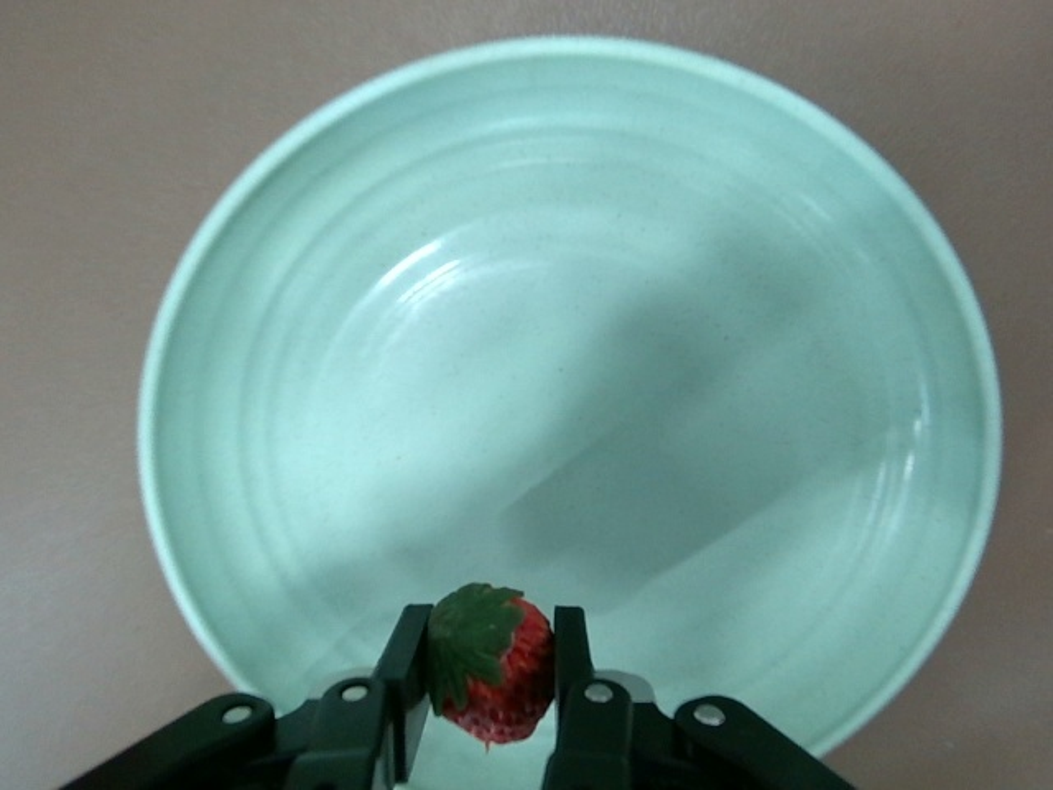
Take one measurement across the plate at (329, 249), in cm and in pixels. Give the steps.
Actual span ≈ 18.7 cm
Opposite edges: (148, 350), (1001, 421)
Span in the image = sqrt((1001 - 148)^2 + (421 - 350)^2) = 856 px
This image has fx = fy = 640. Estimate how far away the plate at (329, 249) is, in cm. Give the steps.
Distance from the camera = focal length * actual span / span in the image = 640 * 18.7 / 856 = 14.0 cm
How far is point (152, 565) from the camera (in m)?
0.18
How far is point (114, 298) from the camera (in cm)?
16.1
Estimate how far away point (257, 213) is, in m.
0.14
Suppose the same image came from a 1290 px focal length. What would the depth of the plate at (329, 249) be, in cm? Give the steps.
Distance from the camera = focal length * actual span / span in the image = 1290 * 18.7 / 856 = 28.2 cm
